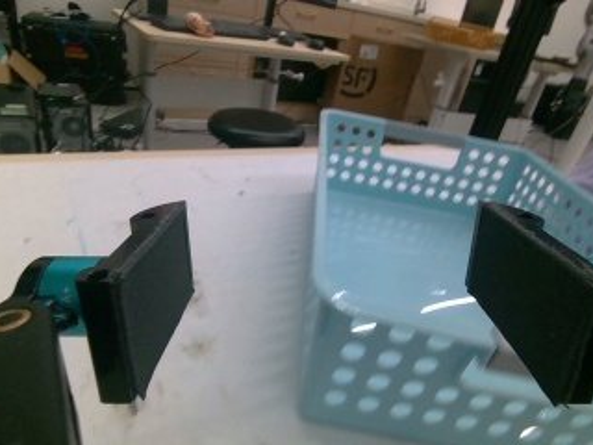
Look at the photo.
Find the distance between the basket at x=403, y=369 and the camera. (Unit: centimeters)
16.4 centimeters.

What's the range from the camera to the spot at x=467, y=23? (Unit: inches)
112.8 inches.

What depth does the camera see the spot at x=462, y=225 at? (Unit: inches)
16.3 inches.

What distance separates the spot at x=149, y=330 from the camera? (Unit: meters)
0.077 meters.

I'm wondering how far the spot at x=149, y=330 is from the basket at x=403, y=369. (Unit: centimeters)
11.9 centimeters.

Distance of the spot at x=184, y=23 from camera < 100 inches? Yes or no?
Yes.

